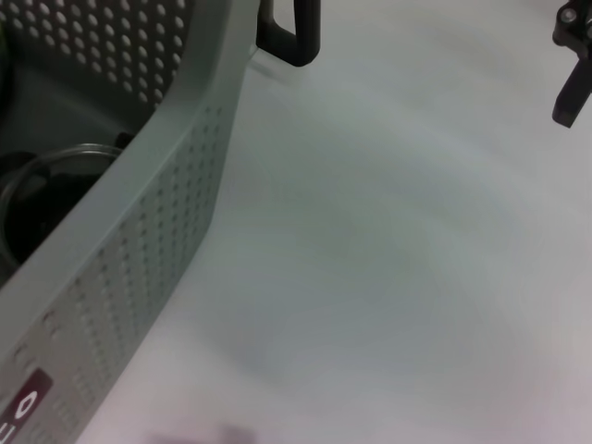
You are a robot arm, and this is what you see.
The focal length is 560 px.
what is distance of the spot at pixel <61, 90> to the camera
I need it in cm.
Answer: approx. 32 cm
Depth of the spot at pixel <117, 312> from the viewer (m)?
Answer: approx. 0.19 m
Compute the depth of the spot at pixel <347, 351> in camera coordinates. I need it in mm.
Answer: approx. 290 mm
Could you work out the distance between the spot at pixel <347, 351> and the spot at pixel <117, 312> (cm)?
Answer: approx. 14 cm
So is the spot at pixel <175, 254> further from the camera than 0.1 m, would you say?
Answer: yes
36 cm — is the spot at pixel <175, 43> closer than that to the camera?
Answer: yes
